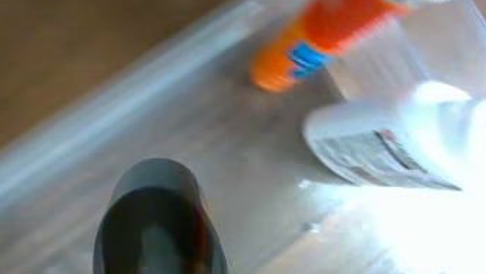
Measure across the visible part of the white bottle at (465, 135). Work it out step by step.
Actual size ≈ 4.0 cm
Opposite edges: (465, 93), (465, 189)
Apparent size = 189 − 93 = 96 px
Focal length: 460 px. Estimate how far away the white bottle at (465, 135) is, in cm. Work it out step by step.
Depth = focal length × actual size ÷ apparent size = 460 × 4.0 ÷ 96 = 19.2 cm
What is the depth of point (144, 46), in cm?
27.5
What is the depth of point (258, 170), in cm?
28.1
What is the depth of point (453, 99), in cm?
18.7
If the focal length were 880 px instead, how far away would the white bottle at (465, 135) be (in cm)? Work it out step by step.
Depth = focal length × actual size ÷ apparent size = 880 × 4.0 ÷ 96 = 36.7 cm
